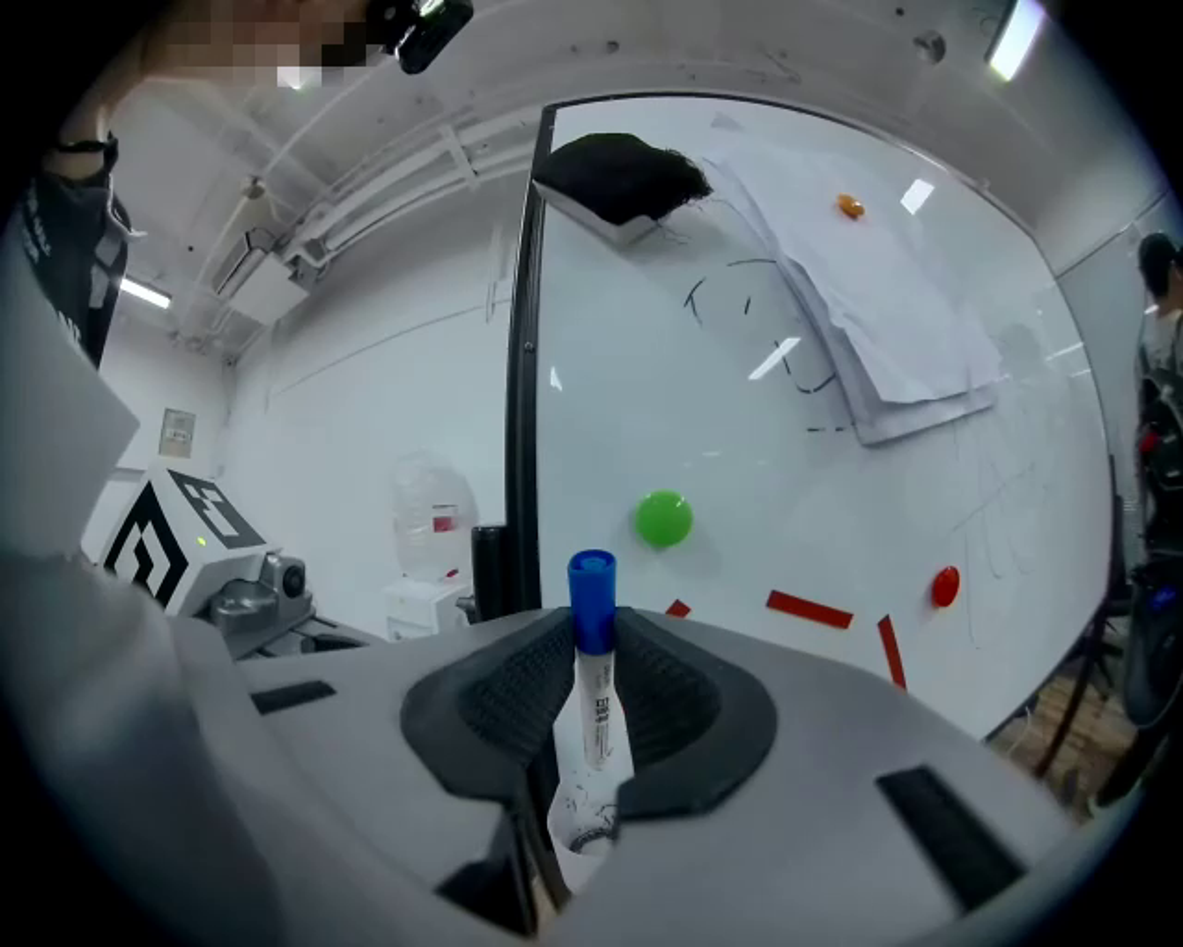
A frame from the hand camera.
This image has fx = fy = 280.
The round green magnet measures 1.2 inches across.
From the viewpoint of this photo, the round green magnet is 5.5 inches away.
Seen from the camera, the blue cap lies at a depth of 3.9 inches.
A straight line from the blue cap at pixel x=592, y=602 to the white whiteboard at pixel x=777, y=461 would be 4.9 inches long.
